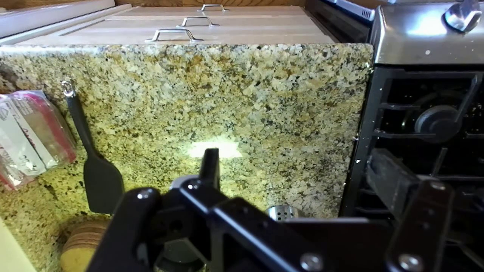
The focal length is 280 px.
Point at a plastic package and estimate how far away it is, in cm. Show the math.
Location: (36, 136)
Endpoints: (37, 90), (37, 175)
Size in the image = 175 - 90 = 85 px
Physical size: about 17.7 cm
Distance = focal length * physical size / size in the image = 280 * 17.7 / 85 = 58.3 cm
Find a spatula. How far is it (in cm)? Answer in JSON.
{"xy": [103, 178], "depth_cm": 66.8}
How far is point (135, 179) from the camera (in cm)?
67.6
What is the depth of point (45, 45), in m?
0.534
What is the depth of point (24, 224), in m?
0.664
